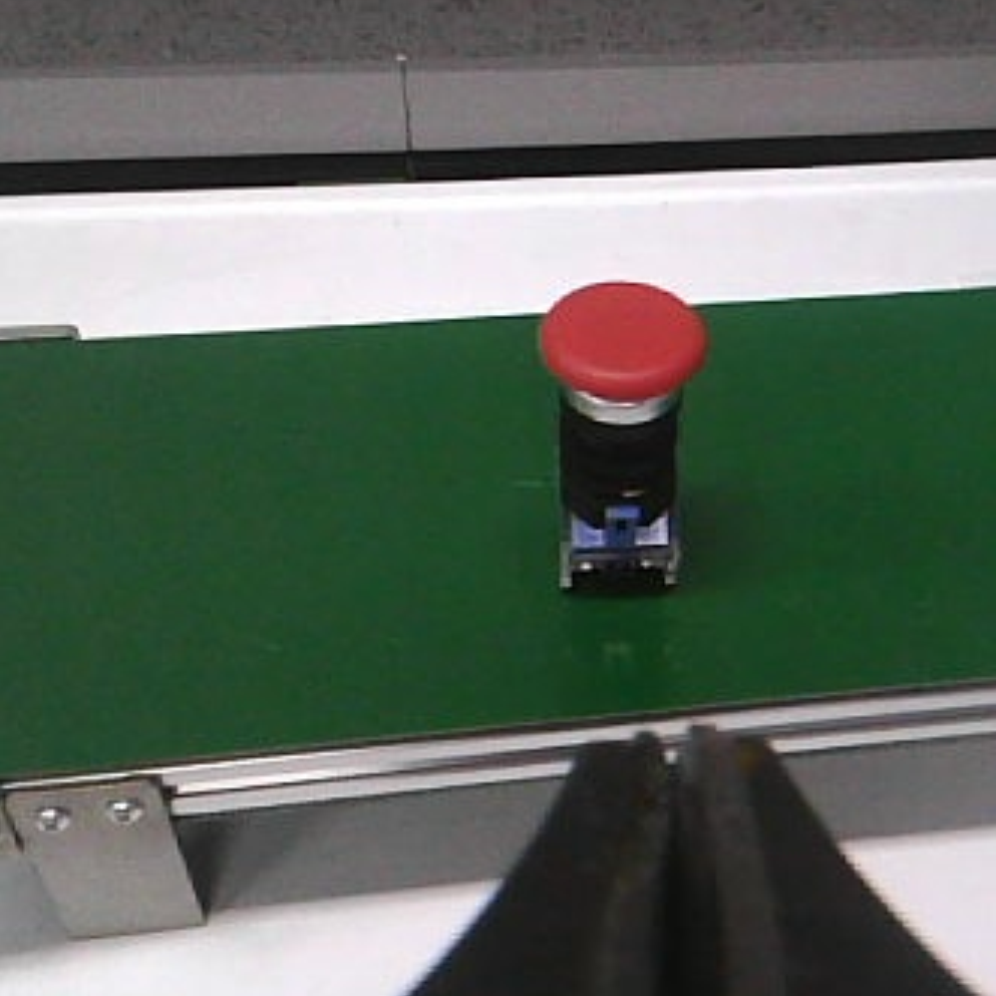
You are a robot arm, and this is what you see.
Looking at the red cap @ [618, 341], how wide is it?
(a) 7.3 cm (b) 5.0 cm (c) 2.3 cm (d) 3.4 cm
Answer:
(d)
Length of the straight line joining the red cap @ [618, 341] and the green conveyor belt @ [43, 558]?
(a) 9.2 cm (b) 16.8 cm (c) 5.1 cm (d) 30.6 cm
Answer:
(b)
